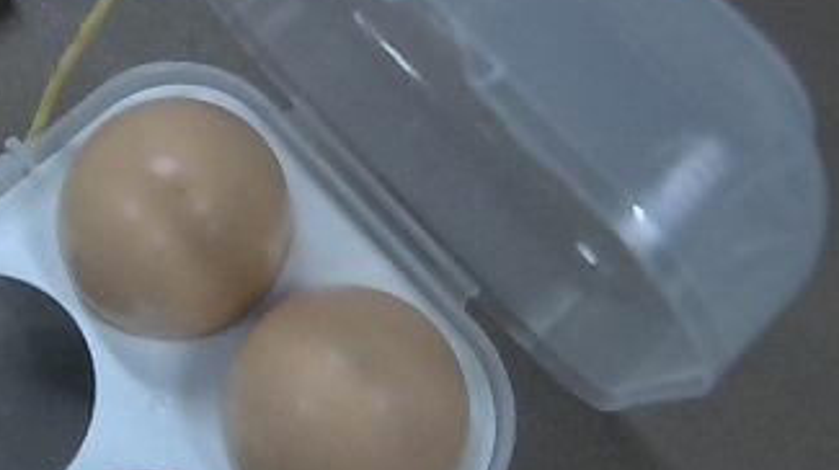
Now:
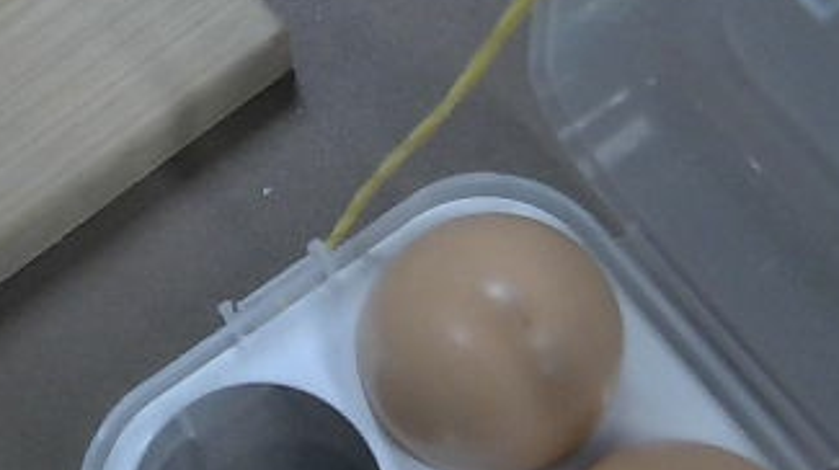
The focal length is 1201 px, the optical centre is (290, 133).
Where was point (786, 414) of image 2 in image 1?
[439, 255]
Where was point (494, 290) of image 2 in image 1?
[159, 166]
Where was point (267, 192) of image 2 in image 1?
out of view
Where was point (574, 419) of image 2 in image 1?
[242, 276]
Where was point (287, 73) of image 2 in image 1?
out of view
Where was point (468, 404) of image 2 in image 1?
[144, 273]
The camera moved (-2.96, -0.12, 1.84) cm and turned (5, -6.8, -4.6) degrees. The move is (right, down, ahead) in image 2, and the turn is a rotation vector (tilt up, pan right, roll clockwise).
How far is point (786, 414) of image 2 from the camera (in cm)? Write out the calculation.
Same point in image 1: (439, 255)
Lens distortion: small
With the camera's turn undone = (439, 255) rotated by (-5, 6.8, 4.6) degrees = (575, 384)
Parallax in x = 575 - 786 = -211 px
Pixels from centre = 575 - 290 = 285 px
Depth = (focal length * move right - pixels from centre * move ahead) / parallax = (1201 * (-2.96) - 285 * 1.84) / (-211) = (-3554.96 - 524.4) / (-211) = -4079.36 / (-211) = 19.3 cm
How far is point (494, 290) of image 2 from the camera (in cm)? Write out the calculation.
Same point in image 1: (159, 166)
Lens distortion: small
With the camera's turn undone = (159, 166) rotated by (-5, 6.8, 4.6) degrees = (295, 266)
Parallax in x = 295 - 494 = -199 px
Pixels from centre = 295 - 290 = 5 px
Depth = (focal length * move right - pixels from centre * move ahead) / parallax = (1201 * (-2.96) - 5 * 1.84) / (-199) = (-3554.96 - 9.2) / (-199) = -3564.16 / (-199) = 17.9 cm
